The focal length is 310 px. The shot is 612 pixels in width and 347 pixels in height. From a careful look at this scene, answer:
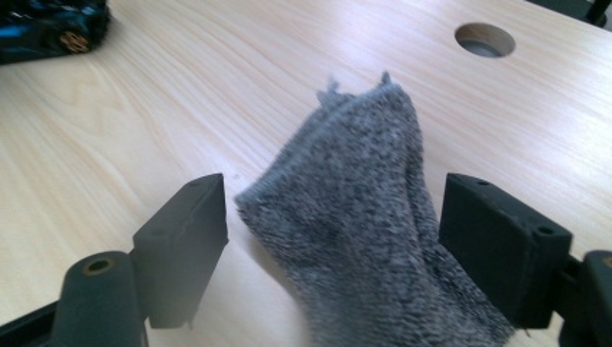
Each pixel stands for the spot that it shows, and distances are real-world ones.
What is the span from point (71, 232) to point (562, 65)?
0.36 meters

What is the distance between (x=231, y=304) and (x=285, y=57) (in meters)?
0.19

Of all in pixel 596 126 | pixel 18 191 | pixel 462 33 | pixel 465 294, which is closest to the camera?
pixel 465 294

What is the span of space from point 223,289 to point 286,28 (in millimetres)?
222

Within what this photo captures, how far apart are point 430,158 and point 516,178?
0.05 m

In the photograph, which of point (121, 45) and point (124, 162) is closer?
point (124, 162)

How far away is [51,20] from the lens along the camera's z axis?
238mm

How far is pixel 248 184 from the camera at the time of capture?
189 mm

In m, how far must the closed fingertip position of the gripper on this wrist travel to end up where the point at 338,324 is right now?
0.06

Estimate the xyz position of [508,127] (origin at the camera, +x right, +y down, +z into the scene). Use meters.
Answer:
(0.139, -0.031, 0.213)

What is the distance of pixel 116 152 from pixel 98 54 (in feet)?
0.37

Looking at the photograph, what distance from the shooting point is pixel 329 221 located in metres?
0.14

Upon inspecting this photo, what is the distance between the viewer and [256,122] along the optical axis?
0.22m

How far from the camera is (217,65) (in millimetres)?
248

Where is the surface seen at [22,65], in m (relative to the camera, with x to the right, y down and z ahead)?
(-0.228, -0.086, 0.251)

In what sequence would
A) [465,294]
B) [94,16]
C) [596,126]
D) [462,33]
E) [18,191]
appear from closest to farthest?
1. [465,294]
2. [18,191]
3. [596,126]
4. [94,16]
5. [462,33]

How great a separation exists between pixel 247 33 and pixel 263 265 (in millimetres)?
201

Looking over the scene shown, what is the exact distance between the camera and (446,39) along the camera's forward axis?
10.45 inches

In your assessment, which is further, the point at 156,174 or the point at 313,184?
the point at 156,174

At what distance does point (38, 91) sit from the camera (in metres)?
0.23

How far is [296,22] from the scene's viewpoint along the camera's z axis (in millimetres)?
280

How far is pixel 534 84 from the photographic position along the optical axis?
9.28 inches

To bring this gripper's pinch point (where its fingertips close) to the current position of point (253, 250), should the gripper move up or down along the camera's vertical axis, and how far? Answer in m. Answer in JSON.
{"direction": "down", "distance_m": 0.035}

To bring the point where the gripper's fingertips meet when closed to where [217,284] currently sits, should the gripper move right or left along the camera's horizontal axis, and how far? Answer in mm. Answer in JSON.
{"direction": "left", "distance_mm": 53}

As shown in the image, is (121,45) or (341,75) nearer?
(341,75)

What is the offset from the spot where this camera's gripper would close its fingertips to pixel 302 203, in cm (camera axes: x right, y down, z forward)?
(-1.0, 0.7, 3.3)

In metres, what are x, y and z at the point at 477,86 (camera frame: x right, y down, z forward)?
(0.129, -0.065, 0.235)
